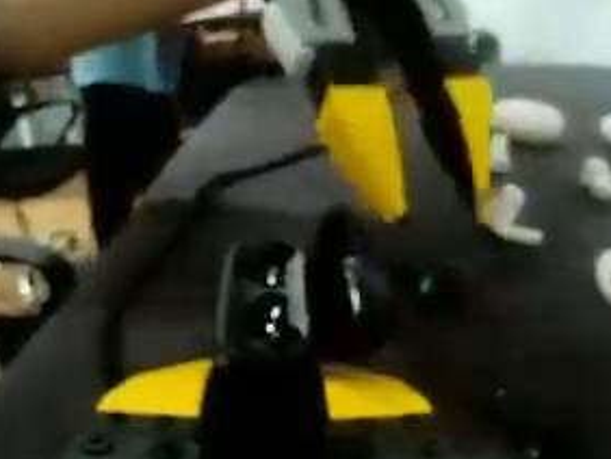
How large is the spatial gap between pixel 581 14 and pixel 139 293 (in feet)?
3.332

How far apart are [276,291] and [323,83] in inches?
3.10

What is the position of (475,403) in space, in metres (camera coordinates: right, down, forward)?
(0.047, 0.049, 0.115)

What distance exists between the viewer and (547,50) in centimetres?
97.6

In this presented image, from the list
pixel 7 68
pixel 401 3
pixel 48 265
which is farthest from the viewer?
pixel 48 265

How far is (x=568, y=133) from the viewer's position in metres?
0.319

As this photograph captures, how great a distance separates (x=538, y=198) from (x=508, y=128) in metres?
0.093

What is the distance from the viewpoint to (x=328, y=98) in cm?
15.4

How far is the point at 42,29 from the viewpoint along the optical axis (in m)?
0.249

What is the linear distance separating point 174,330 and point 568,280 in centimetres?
14.7

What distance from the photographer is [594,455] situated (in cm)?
9.0

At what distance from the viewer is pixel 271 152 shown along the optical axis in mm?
327

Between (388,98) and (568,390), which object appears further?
(388,98)

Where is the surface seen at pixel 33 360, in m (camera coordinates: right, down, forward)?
(-0.092, 0.049, 0.136)

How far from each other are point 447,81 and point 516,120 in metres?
0.169

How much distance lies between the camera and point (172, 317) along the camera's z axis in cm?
16.0

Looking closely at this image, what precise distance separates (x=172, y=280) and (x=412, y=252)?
100 millimetres

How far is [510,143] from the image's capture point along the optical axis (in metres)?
0.305

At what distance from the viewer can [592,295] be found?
14.7 centimetres

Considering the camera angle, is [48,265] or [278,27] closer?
[278,27]

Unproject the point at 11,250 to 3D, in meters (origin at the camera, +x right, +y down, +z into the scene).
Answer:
(-0.361, 0.038, 0.489)

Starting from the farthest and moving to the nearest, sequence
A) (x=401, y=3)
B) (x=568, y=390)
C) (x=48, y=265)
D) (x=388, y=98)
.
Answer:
(x=48, y=265), (x=401, y=3), (x=388, y=98), (x=568, y=390)

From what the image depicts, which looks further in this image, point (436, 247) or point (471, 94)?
point (436, 247)
